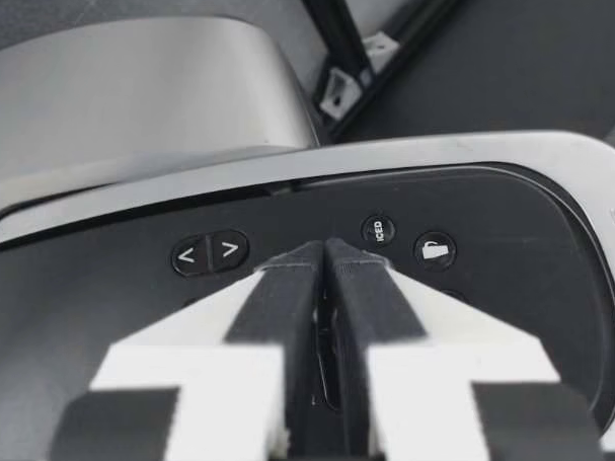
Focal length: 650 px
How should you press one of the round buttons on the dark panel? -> Line up a closed fingertip with the button's centre and press gently straight in, without touching its neighbours.
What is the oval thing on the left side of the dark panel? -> It is a pair of dark buttons marked with left and right arrows.
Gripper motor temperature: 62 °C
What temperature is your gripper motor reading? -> 62 °C
Distance from the spot at x=395, y=349 to the spot at x=112, y=226, in cm? -> 13.3 cm
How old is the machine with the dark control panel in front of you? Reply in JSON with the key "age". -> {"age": "can't tell from the photo"}
Estimate the real-world distance between the spot at x=445, y=50 and the spot at x=264, y=110. Report lengths in cm. -> 31.8 cm
What is the direct line distance between the dark button panel @ x=411, y=252 and the spot at x=85, y=188, in cm? -> 10.0 cm
If I drew a straight line from the spot at x=126, y=213 to the spot at x=401, y=229, how long would it be, in cm? -> 7.8 cm
